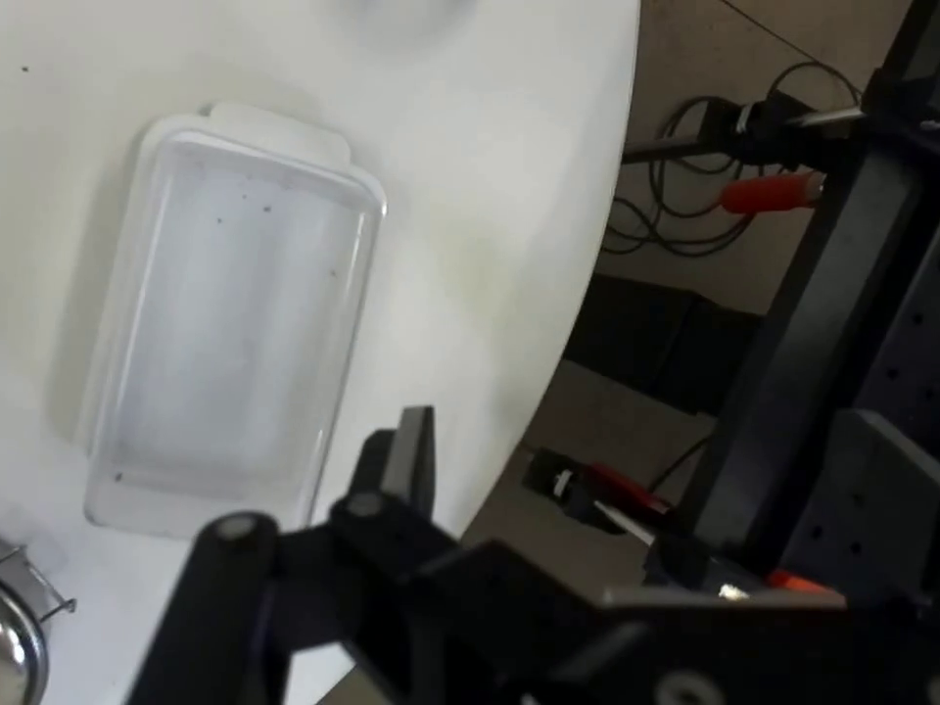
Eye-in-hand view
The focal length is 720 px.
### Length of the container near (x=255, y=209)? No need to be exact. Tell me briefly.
Somewhere around 194 millimeters.

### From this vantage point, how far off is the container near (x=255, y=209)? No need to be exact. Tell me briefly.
Its depth is about 317 millimeters.

